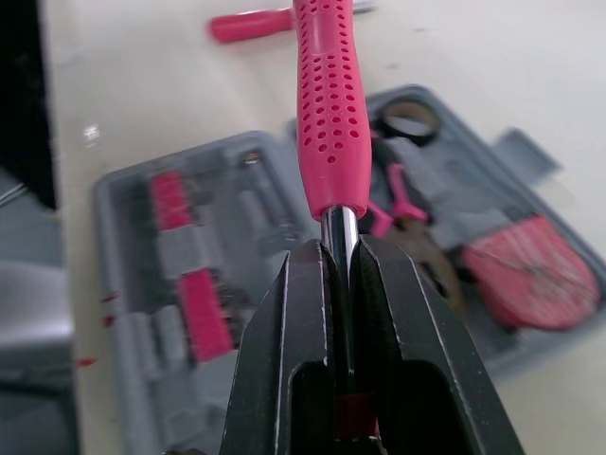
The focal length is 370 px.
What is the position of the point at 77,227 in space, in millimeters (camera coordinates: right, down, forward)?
(-142, 0, 227)

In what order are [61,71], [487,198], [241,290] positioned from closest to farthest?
[241,290] < [487,198] < [61,71]

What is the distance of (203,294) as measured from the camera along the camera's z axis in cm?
18.2

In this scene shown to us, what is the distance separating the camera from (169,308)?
181 millimetres

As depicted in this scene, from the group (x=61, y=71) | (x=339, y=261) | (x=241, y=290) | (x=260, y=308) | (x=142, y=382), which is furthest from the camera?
(x=61, y=71)

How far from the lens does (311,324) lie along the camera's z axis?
6.1 cm

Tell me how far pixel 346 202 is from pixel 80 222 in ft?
0.67

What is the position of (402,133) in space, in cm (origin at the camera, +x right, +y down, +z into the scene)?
(6.7, -6.5, 25.3)

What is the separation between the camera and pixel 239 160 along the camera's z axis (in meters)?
0.24

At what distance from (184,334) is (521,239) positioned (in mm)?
183

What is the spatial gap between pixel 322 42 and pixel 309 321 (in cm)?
9.9

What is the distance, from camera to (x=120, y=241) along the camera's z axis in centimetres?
20.6

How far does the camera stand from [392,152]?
0.24 metres

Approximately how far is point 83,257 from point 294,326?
0.657ft

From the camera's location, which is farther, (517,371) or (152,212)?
(152,212)

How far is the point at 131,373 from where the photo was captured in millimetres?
162

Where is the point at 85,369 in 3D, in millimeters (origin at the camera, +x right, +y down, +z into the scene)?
(-108, 69, 178)

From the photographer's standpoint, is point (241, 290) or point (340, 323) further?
point (241, 290)

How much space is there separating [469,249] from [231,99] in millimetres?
213

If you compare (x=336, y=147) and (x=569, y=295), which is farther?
(x=569, y=295)

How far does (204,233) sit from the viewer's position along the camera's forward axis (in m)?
0.21

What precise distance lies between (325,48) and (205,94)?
210mm

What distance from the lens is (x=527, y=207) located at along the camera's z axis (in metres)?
0.21
